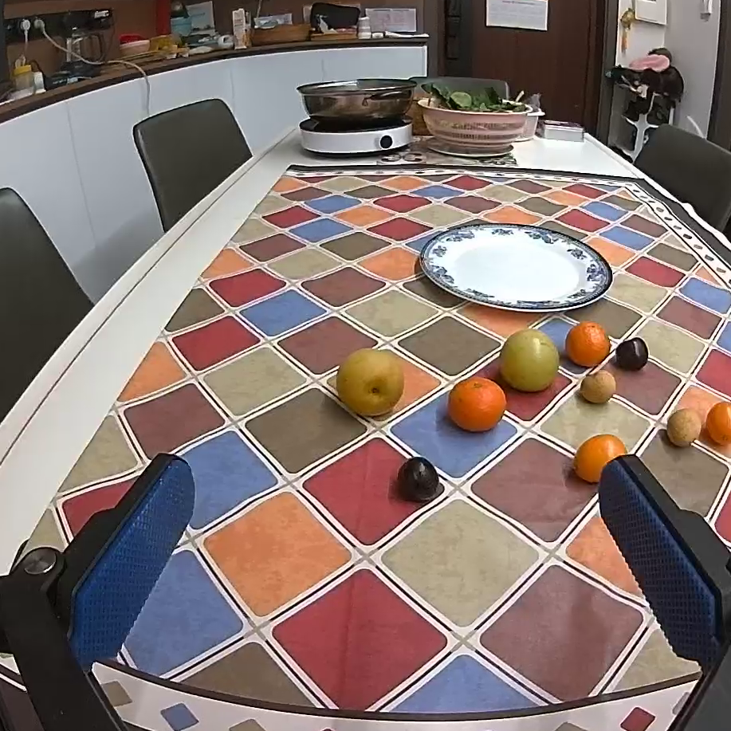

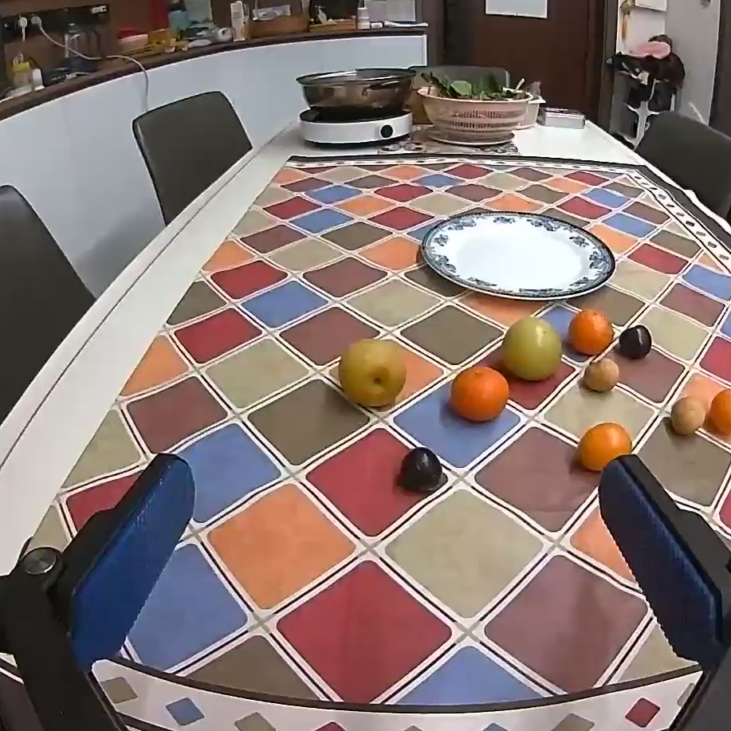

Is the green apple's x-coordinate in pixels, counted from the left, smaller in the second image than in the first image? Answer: yes
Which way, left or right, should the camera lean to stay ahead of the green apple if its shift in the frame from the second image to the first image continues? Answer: right
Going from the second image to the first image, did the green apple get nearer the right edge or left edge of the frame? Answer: right edge
